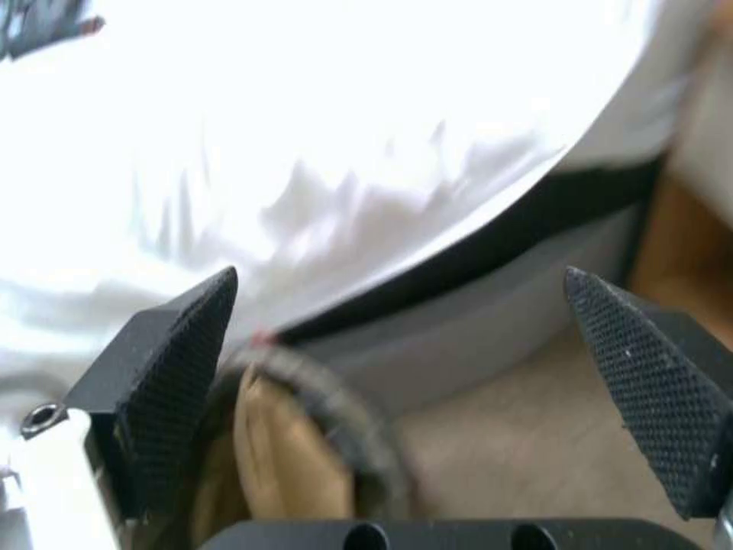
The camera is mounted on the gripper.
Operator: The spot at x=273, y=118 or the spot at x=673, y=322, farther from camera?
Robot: spot at x=273, y=118
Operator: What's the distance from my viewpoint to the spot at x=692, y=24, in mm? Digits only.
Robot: 444
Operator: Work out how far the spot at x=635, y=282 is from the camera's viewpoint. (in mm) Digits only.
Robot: 690
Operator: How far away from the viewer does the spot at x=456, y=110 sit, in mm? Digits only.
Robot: 387
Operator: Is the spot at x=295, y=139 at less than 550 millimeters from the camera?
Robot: yes
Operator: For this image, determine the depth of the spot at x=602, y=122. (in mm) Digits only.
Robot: 494
